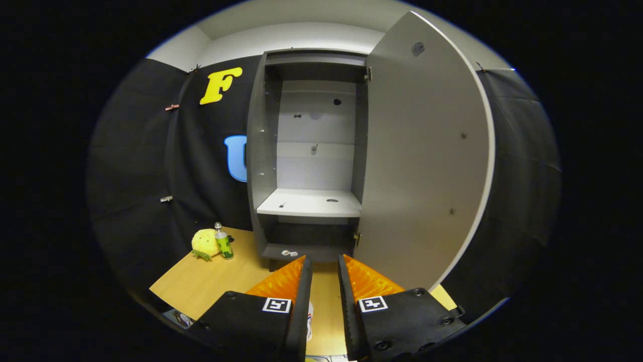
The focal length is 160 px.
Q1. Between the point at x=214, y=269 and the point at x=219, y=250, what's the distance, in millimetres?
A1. Around 120 mm, point to point.

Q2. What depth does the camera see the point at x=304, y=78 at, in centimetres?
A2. The depth is 58.1 cm.

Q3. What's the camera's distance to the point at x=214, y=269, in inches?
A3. 18.8 in from the camera.

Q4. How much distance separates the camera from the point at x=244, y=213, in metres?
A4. Depth: 0.824 m.

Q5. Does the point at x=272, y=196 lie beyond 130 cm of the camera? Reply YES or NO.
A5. NO

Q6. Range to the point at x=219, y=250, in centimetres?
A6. Its depth is about 57.9 cm.

